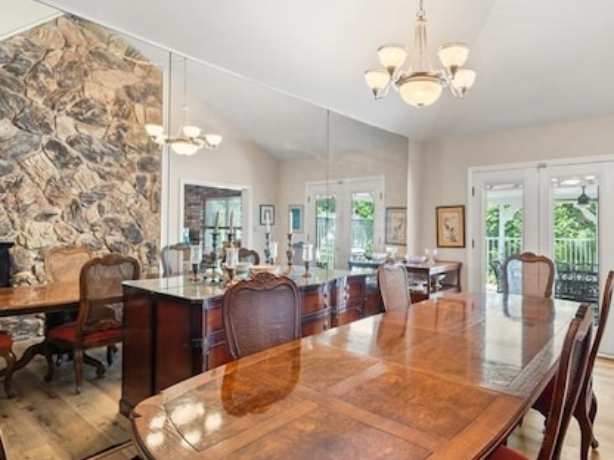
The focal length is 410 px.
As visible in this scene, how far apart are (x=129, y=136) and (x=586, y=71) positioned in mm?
4220

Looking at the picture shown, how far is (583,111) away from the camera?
4055 mm

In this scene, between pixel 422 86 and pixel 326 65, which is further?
pixel 326 65

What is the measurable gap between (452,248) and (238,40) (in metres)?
3.60

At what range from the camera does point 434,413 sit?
45.2 inches

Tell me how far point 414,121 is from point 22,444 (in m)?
4.63

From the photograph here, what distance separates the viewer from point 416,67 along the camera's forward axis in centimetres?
376

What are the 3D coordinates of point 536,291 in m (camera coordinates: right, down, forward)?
(2.04, 0.54, 3.34)

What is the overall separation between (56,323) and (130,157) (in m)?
1.57

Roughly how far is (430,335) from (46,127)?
134 inches

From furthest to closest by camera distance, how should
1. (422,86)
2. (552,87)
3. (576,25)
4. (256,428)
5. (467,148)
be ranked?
1. (467,148)
2. (552,87)
3. (576,25)
4. (422,86)
5. (256,428)

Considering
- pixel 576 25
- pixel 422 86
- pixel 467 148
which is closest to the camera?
pixel 422 86

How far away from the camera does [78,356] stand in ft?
10.9

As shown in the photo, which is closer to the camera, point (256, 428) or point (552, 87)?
point (256, 428)

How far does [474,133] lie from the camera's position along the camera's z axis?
16.5 feet

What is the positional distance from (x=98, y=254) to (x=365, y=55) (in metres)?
2.92

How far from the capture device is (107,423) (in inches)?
114

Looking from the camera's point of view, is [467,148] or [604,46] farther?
[467,148]

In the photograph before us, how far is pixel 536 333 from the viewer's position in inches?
77.6

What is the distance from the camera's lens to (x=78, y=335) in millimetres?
3252

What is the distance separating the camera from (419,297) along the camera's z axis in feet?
15.3

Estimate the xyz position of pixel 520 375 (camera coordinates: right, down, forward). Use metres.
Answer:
(0.80, 0.54, 1.42)

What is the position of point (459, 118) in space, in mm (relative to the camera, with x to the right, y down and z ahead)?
(1922, -1392, 4849)
